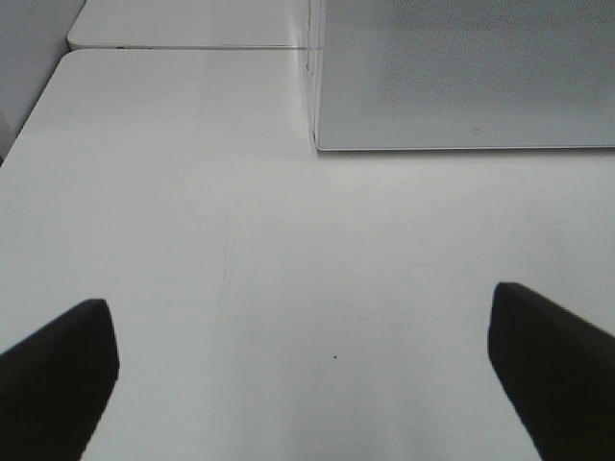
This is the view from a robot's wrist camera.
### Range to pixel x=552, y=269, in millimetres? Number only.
441

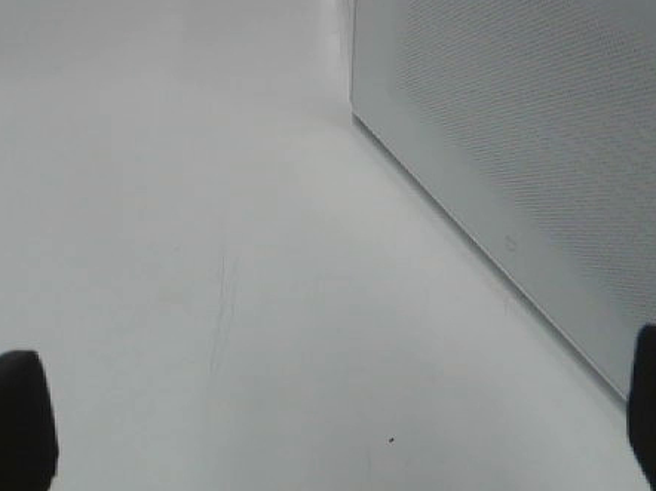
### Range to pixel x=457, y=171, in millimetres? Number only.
450

